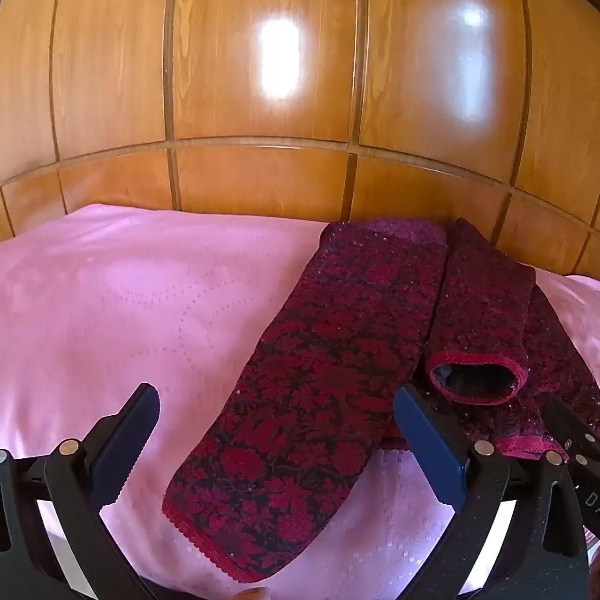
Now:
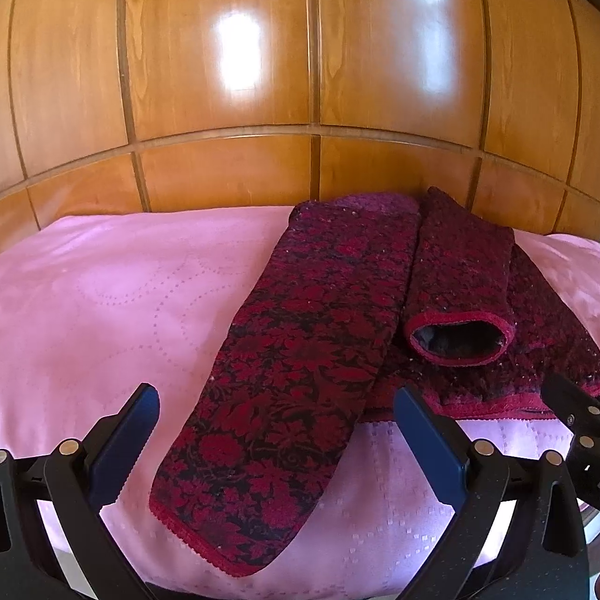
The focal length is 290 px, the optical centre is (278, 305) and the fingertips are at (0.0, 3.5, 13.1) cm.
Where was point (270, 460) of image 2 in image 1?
[291, 478]
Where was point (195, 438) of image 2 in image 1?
[218, 449]
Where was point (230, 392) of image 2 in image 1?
[255, 408]
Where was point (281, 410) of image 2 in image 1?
[305, 432]
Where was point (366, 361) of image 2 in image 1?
[389, 393]
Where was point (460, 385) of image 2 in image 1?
[470, 422]
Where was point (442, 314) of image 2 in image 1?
[462, 353]
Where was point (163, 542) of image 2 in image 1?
[169, 544]
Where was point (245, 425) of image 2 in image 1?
[268, 442]
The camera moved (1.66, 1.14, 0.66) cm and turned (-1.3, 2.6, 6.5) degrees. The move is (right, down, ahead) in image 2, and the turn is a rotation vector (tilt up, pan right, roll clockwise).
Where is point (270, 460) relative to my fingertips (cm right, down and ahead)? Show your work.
Same point in image 1: (291, 478)
Lens distortion: too large to triangulate
Depth ≈ 15.1 cm
Right of the camera ≈ -0.4 cm
Down from the camera ≈ 9.0 cm
From the fingertips = (right, down, depth) − fingertips = (-0.4, 9.0, 15.1) − (0.0, 3.5, 13.1) = (-0.4, 5.5, 2.0) cm
Between the fingers? no
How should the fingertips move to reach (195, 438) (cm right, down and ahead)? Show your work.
Same point in image 1: (218, 449)
Lens distortion: too large to triangulate
Depth ≈ 17.2 cm
Right of the camera ≈ -5.5 cm
Down from the camera ≈ 8.8 cm
From the fingertips = (right, down, depth) − fingertips = (-5.5, 8.8, 17.2) − (0.0, 3.5, 13.1) = (-5.5, 5.3, 4.1) cm
Between the fingers? no
